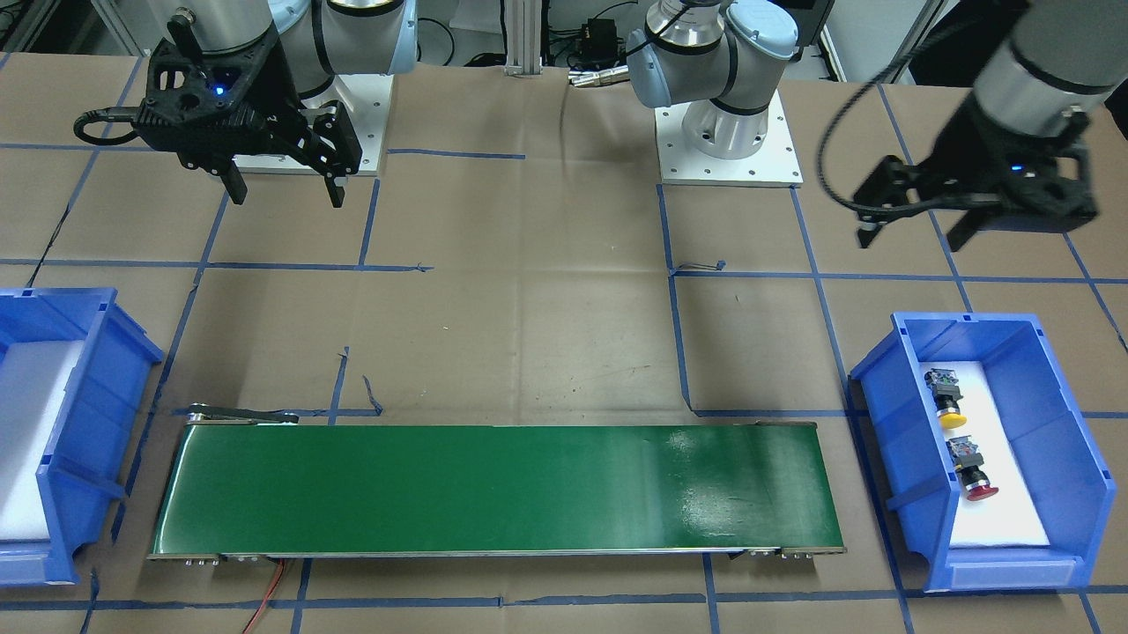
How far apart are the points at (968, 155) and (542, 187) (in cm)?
68.6
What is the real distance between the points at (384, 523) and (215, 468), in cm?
21.5
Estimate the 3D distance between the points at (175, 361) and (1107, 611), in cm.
126.9
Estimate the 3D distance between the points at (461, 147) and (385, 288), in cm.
31.7
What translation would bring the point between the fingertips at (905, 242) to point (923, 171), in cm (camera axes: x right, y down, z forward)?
-3.2, -5.0, -8.7
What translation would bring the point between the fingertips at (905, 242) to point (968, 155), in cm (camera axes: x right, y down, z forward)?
-2.2, -5.2, -12.9
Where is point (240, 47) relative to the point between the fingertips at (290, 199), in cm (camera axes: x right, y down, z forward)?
3.3, -7.7, -15.3
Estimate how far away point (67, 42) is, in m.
2.383
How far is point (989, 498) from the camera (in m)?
0.775
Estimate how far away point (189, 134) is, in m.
0.413
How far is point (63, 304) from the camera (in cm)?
76.5
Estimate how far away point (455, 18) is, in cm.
232.9
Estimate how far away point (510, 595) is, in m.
0.739
